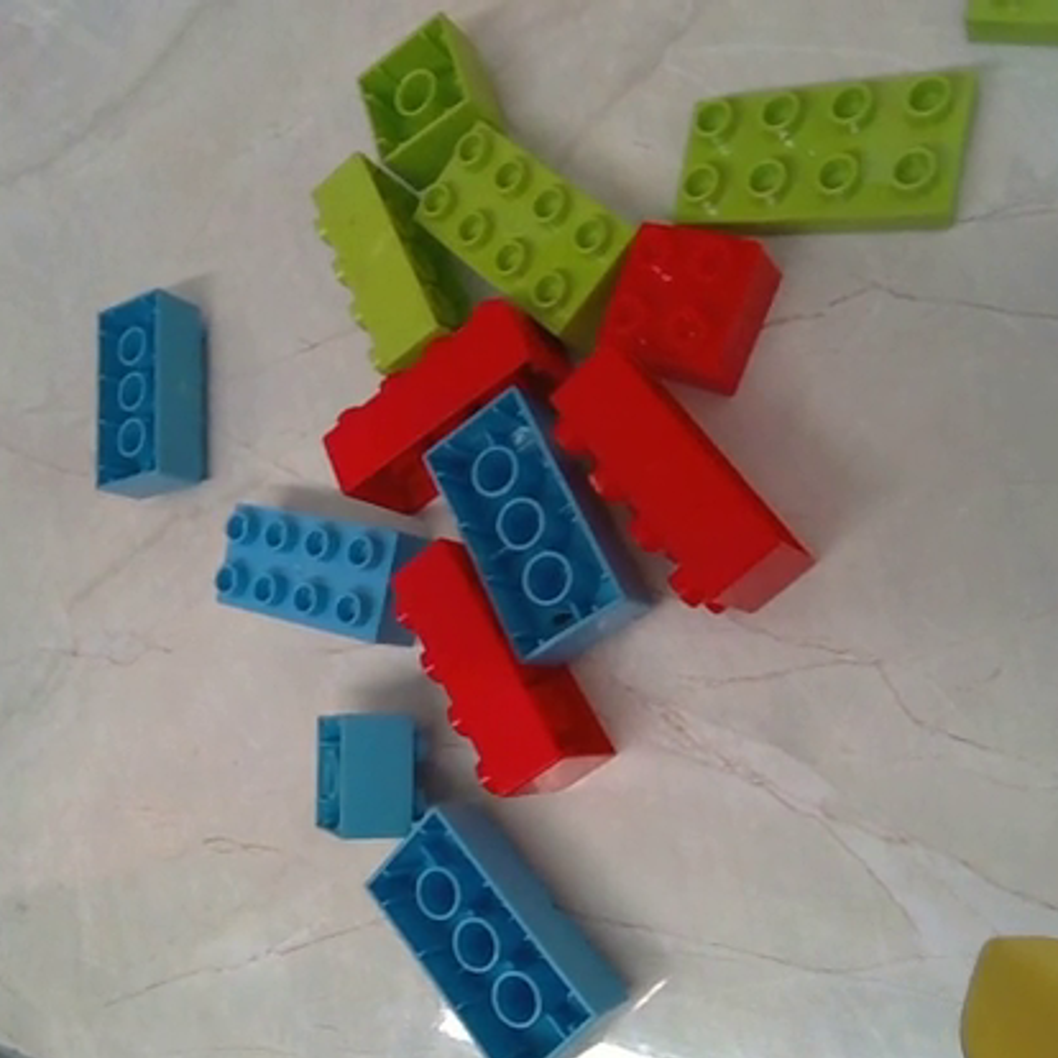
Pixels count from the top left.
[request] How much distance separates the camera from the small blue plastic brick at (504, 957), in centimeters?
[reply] 24 centimeters
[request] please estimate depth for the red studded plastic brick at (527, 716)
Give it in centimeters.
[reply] 23 centimeters
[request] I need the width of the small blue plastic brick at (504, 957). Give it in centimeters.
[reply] 4 centimeters
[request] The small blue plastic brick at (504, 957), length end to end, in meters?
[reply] 0.07 meters
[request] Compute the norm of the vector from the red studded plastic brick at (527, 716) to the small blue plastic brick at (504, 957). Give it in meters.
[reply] 0.06 meters
